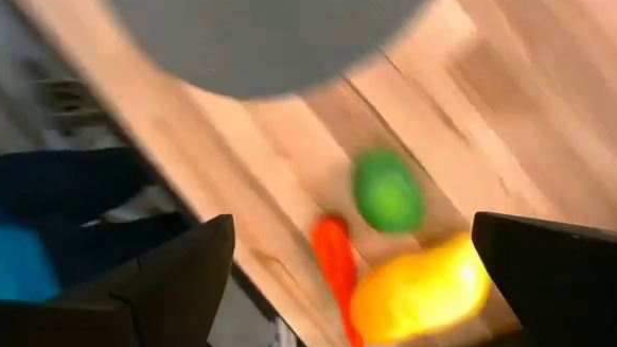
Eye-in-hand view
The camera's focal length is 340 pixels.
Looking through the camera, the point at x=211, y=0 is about 30 cm away.
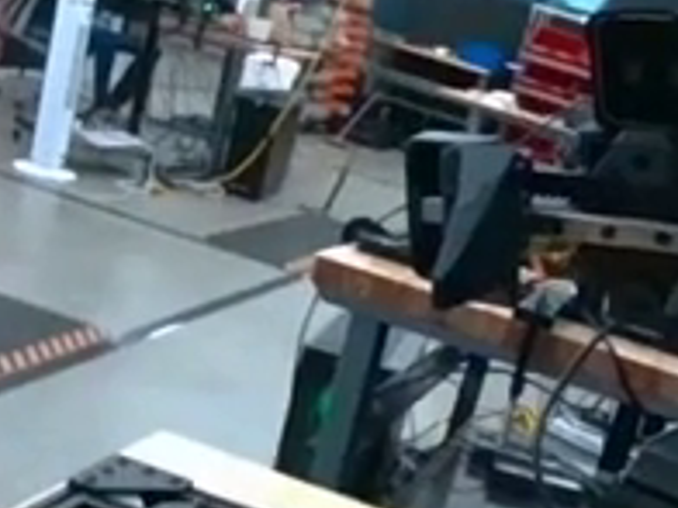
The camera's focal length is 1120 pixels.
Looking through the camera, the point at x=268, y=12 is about 598 cm away.
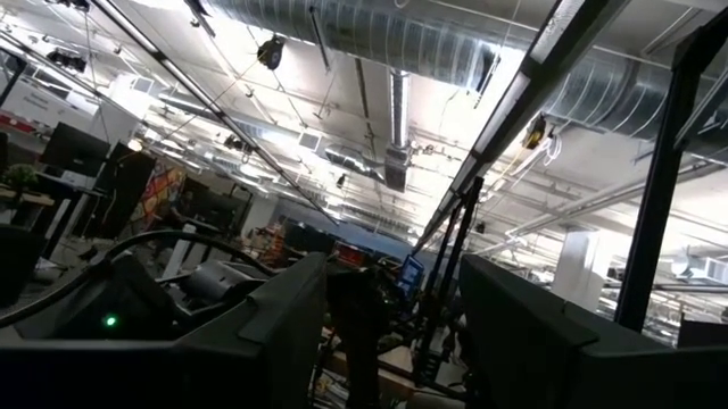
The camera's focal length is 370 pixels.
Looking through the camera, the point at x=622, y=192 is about 352 cm away.
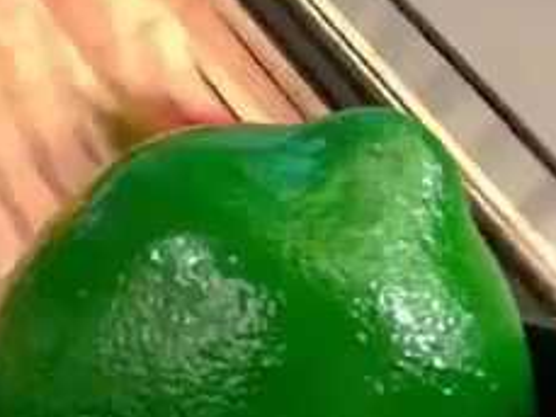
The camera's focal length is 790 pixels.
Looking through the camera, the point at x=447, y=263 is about 8 cm away.
